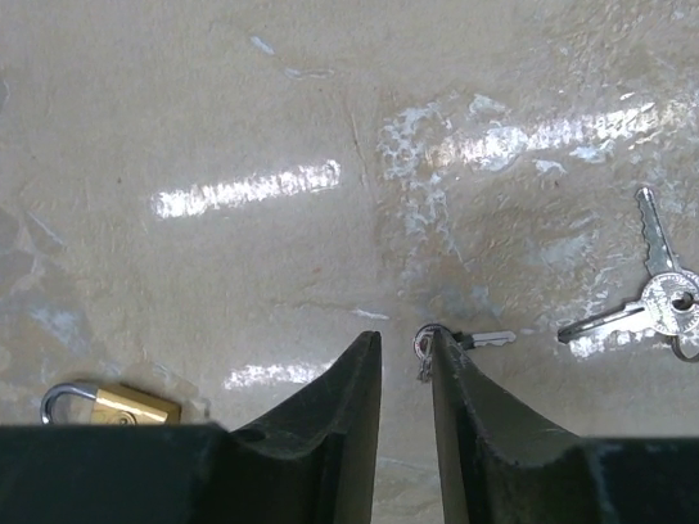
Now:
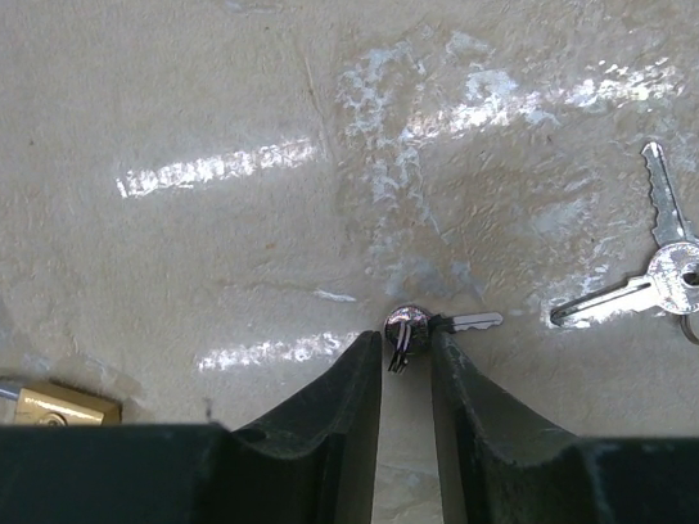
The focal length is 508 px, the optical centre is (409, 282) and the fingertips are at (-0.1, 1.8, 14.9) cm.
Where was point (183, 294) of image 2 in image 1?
[239, 311]
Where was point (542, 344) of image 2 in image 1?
[550, 360]
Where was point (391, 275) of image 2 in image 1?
[420, 297]
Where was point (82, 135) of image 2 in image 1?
[162, 175]
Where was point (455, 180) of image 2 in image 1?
[476, 217]
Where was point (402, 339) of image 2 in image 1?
[428, 353]
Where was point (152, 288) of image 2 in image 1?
[213, 305]
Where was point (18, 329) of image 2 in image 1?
[96, 338]
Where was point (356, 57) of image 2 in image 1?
[394, 114]
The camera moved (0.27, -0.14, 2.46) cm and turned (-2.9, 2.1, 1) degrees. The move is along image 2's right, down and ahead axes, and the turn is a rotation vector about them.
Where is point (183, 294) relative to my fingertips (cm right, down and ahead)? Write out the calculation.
Same point in image 1: (239, 311)
Lens distortion: small
Without the rotation = (239, 311) rotated by (2.9, -2.1, -1) degrees = (219, 289)
Parallax in x = 219 - 183 = 36 px
Pixels from centre = 219 - 409 = -190 px
Depth = (focal length * move right - pixels from centre * move ahead) / parallax = (508 * 0.27 - (-190) * 2.46) / 36 = (137.16 - (-467.4)) / 36 = 604.56 / 36 = 16.8 cm
Right of the camera = (x - centre x) * depth / focal length = (183 - 409) * 16.8 / 508 = -7.5 cm
Down from the camera = (y - centre y) * depth / focal length = (294 - 282) * 16.8 / 508 = 0.4 cm
Offset = (right, down, depth) - fingertips = (-7.5, 0.4, 16.8) - (-0.1, 1.8, 14.9) = (-7.4, -1.4, 1.9) cm
Is that point where the fingertips would close? no
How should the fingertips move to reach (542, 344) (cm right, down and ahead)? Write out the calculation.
Same point in image 1: (550, 360)
Lens distortion: small
Without the rotation = (550, 360) rotated by (2.9, -2.1, -1) degrees = (530, 331)
Parallax in y = 331 - 344 = -13 px
Pixels from centre = 331 - 282 = 49 px
Depth = (focal length * move down - pixels from centre * move ahead) / parallax = (508 * (-0.14) - 49 * 2.46) / (-13) = (-71.12 - 120.54) / (-13) = -191.66 / (-13) = 14.7 cm
Right of the camera = (x - centre x) * depth / focal length = (542 - 409) * 14.7 / 508 = 3.8 cm
Down from the camera = (y - centre y) * depth / focal length = (344 - 282) * 14.7 / 508 = 1.8 cm
Offset = (right, down, depth) - fingertips = (3.8, 1.8, 14.7) - (-0.1, 1.8, 14.9) = (3.9, 0.0, -0.2) cm
Is that point where the fingertips would close? maybe
